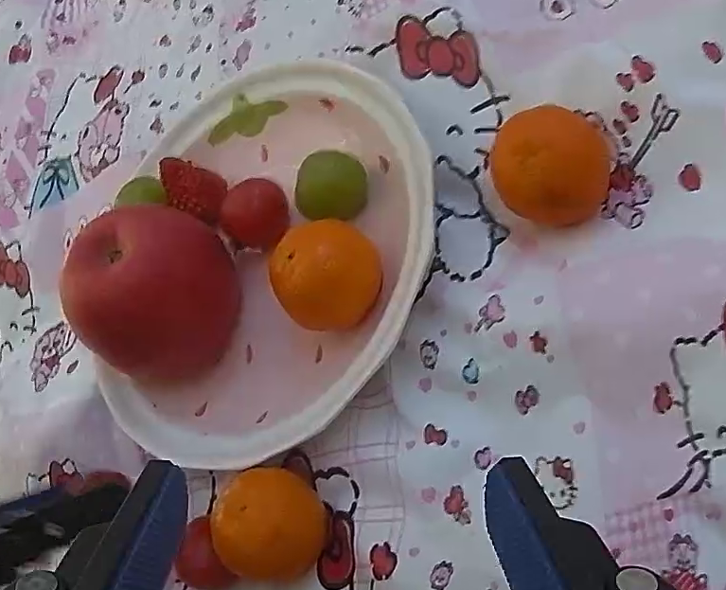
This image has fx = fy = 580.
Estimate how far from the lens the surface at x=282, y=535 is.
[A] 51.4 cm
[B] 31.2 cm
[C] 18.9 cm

C

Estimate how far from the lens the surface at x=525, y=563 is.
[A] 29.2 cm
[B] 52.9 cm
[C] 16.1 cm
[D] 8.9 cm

D

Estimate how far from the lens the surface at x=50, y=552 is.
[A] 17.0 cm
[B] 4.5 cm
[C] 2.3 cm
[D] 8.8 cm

A

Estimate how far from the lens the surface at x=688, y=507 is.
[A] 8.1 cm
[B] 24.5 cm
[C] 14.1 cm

C

